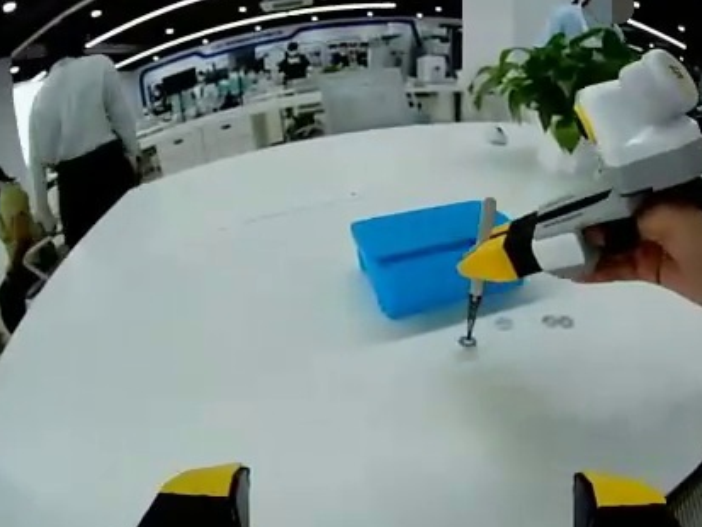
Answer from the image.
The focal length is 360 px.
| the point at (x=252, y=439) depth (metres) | 0.24 |
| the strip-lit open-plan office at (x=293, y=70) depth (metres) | 4.51 |
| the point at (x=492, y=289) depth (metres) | 0.35 |
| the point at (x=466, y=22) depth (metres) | 2.66 |
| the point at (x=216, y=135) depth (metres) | 2.33 |
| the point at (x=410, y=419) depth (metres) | 0.24 |
